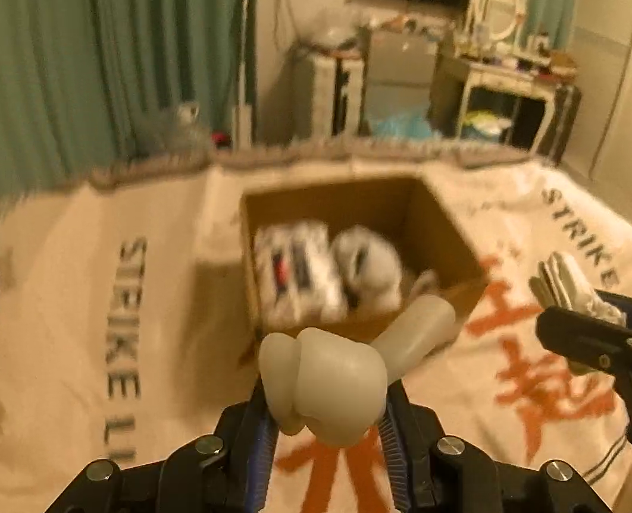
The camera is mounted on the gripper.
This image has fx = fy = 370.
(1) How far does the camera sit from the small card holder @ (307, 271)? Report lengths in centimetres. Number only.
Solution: can't see any small card holder
